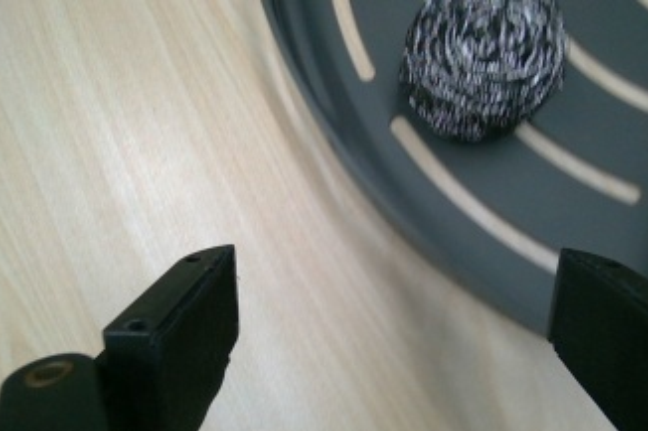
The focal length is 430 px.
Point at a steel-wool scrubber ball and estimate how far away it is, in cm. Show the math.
Pixel: (484, 44)
Edges: (400, 70), (563, 70)
Size in the image = 563 − 400 = 163 px
True size ≈ 5.9 cm
Distance = focal length × true size ÷ size in the image = 430 × 5.9 ÷ 163 = 15.6 cm
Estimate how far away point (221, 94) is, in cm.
19.8
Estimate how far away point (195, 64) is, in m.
0.200
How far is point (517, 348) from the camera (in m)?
0.181
